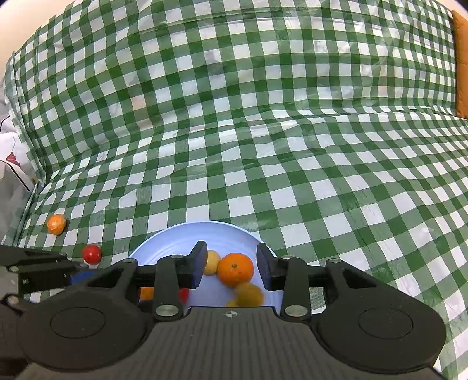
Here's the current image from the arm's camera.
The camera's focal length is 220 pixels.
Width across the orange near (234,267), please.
Approximately 0.038 meters
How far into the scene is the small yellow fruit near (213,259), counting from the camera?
Approximately 0.227 meters
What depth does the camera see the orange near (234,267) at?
Approximately 0.208 meters
